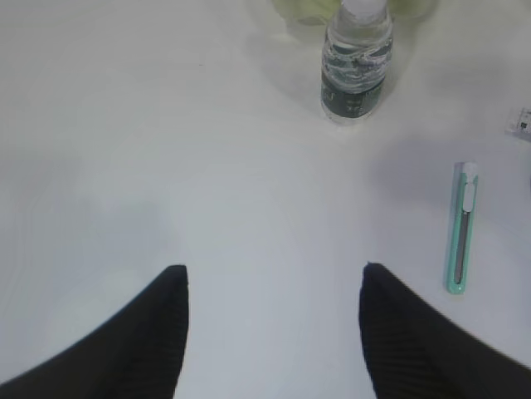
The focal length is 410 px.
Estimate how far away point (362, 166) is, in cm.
42.8
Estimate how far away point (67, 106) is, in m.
0.491
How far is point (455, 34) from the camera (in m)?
0.458
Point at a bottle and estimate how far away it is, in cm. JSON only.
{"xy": [358, 39], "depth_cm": 31.1}
